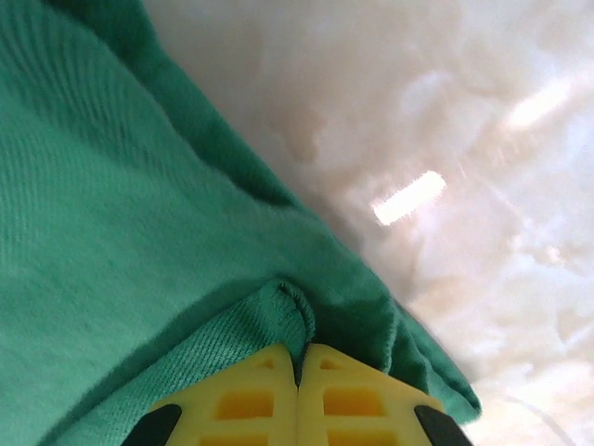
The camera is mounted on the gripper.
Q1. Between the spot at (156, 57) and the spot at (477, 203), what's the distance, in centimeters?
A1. 8

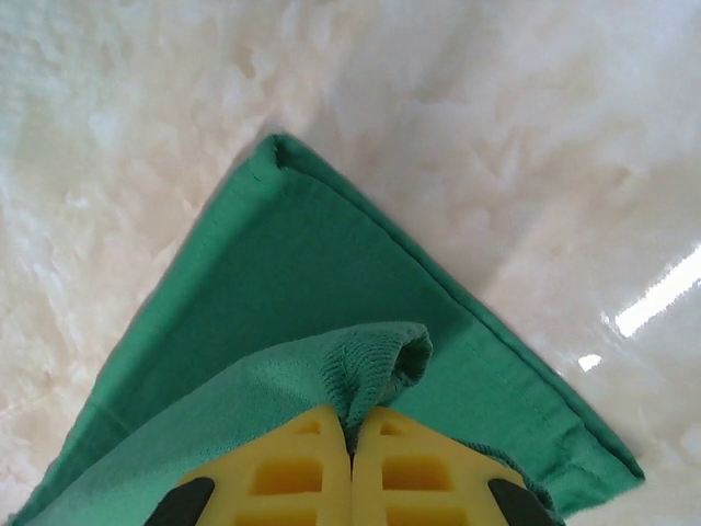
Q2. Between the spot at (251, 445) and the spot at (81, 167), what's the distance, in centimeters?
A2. 22

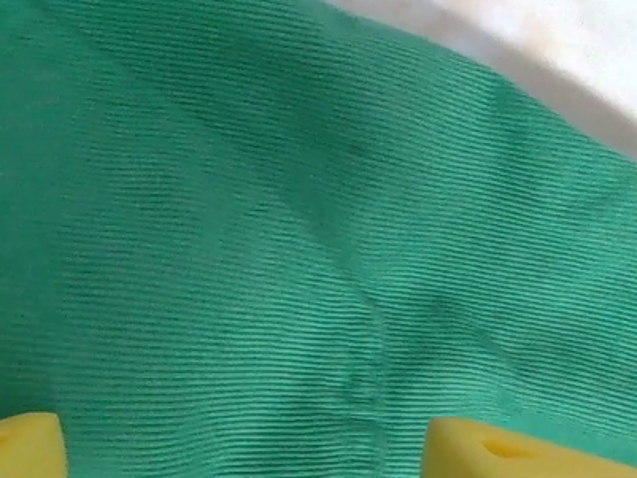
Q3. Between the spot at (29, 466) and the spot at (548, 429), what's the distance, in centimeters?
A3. 12

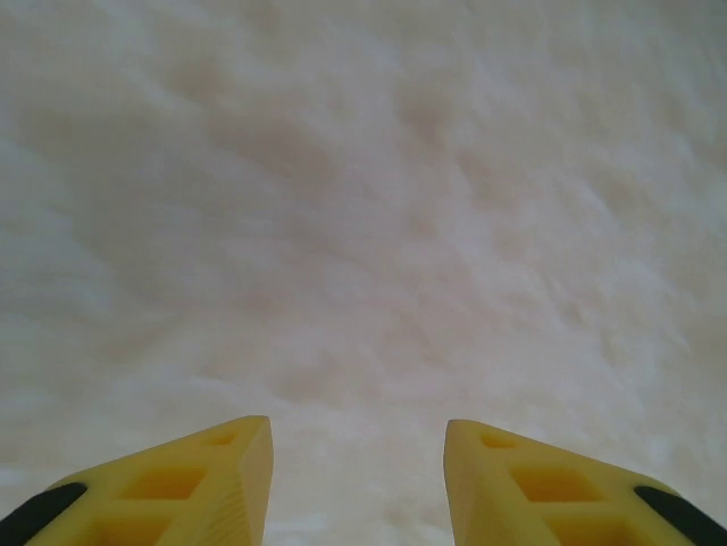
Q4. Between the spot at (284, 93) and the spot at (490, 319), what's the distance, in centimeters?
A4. 17

